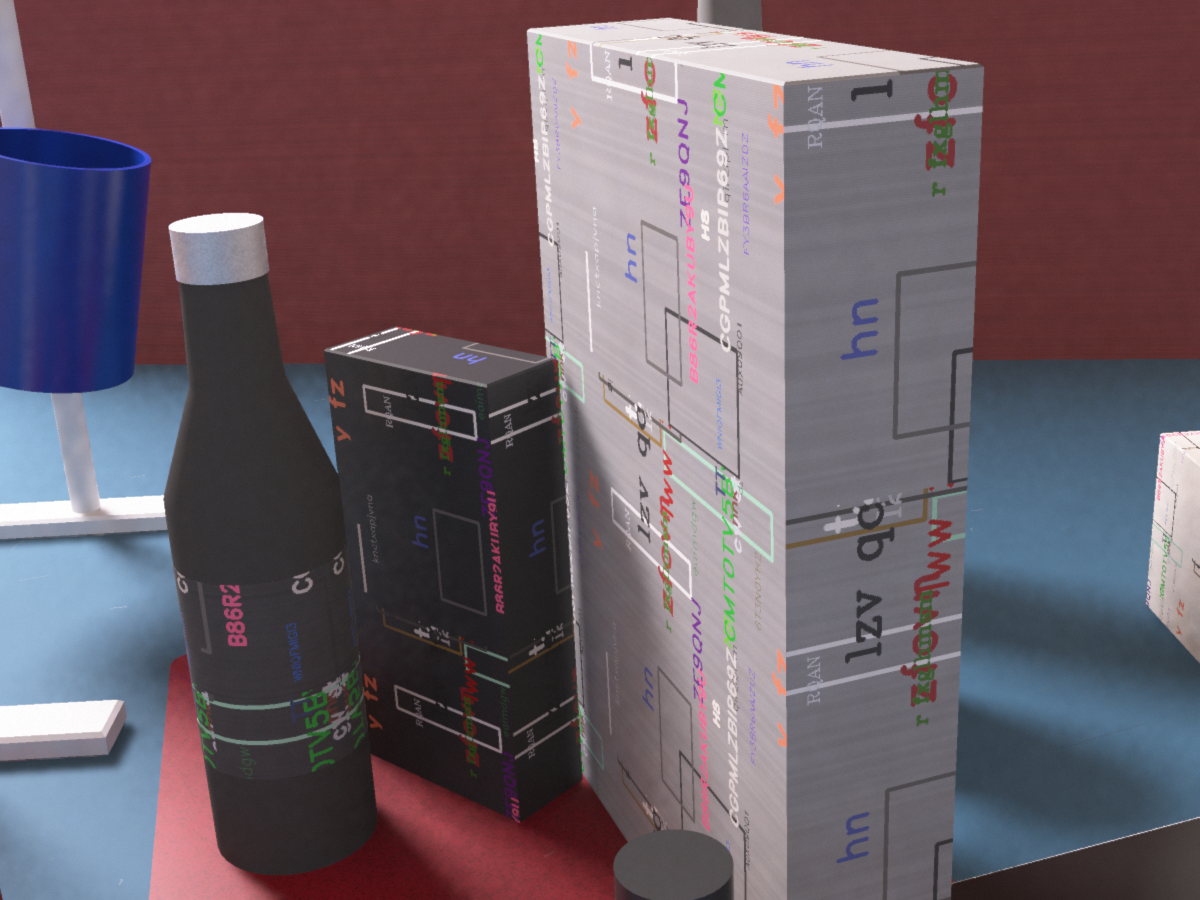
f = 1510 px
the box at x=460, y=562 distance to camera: 544 mm
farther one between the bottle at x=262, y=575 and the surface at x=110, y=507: the surface at x=110, y=507
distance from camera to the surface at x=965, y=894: 503 mm
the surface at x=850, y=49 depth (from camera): 400 mm
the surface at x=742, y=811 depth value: 437 mm
